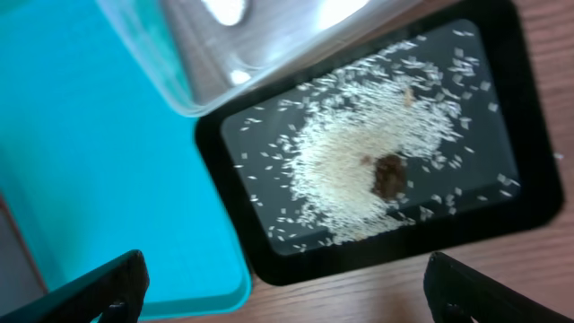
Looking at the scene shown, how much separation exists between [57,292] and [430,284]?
102mm

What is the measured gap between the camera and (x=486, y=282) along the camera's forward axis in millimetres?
70

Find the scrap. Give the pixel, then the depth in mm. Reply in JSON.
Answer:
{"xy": [388, 176], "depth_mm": 260}

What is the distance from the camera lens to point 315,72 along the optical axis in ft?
0.887

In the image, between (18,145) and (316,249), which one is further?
(18,145)

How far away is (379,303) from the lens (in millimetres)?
321

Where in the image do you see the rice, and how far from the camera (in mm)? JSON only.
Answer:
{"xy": [359, 170], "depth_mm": 282}

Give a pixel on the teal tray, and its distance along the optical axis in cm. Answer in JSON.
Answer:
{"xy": [90, 161], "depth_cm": 35.0}

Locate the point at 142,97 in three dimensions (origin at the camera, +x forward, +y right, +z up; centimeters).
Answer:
(31.4, -15.4, 6.8)

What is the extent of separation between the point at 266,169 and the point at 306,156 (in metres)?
0.044

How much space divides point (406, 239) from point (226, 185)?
18.5cm

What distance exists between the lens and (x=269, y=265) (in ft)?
1.027

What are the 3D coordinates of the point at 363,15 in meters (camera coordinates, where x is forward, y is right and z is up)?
(0.249, 0.068, 0.124)

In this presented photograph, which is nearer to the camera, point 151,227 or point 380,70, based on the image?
point 380,70

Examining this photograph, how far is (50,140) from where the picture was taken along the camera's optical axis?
0.355 metres

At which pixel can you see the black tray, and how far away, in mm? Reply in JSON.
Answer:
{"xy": [529, 215], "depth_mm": 242}

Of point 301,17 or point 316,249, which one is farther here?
point 316,249

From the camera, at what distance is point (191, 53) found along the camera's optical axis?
0.949 feet

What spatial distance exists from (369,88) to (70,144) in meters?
0.350

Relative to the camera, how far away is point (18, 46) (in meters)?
0.330

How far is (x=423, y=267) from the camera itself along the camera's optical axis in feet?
0.984
